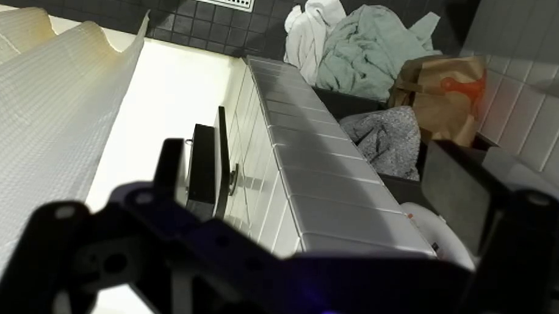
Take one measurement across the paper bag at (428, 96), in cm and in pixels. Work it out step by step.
True size ≈ 21.4 cm
Opposite edges: (390, 92), (479, 102)
Size in pixels = √((479 − 390)² + (102 − 92)²) = 90 px
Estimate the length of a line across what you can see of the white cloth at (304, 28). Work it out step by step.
True size ≈ 12.2 cm
Opposite edges: (285, 20), (325, 38)
Size in pixels = √((325 − 285)² + (38 − 20)²) = 44 px
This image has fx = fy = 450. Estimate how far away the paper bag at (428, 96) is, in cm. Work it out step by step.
Distance = focal length × true size / size in pixels = 450 × 21.4 / 90 = 107.0 cm
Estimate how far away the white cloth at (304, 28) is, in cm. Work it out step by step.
Distance = focal length × true size / size in pixels = 450 × 12.2 / 44 = 124.8 cm
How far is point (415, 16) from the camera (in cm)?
126.2
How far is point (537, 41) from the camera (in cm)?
100.6
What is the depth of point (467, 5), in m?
1.26
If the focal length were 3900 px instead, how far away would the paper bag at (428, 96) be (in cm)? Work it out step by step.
Distance = focal length × true size / size in pixels = 3900 × 21.4 / 90 = 927.3 cm
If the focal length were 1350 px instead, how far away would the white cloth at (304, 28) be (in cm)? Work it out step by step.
Distance = focal length × true size / size in pixels = 1350 × 12.2 / 44 = 374.3 cm
